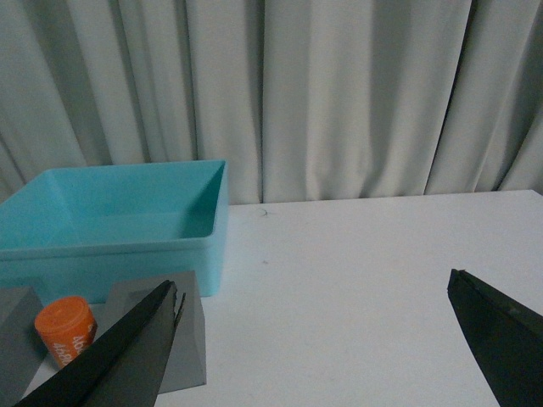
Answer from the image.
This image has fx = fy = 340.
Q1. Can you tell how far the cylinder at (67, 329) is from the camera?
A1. 31.8 cm

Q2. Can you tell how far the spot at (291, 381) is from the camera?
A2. 35.1 cm

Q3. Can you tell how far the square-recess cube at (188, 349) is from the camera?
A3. 31.6 cm

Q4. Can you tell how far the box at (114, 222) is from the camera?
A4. 62.0 cm

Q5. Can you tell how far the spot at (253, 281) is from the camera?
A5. 48.1 cm

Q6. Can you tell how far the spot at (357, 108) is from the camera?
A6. 57.4 cm

